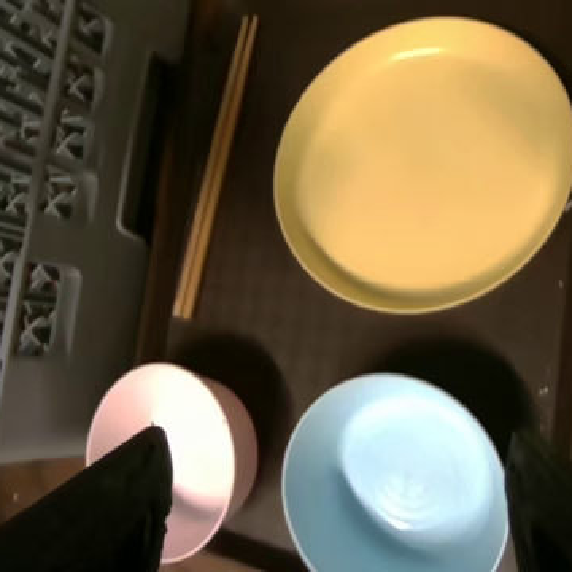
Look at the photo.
### to get to the yellow plate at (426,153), which way does the gripper go and how far on each axis
Estimate: 6 cm right, 1 cm up and 26 cm forward.

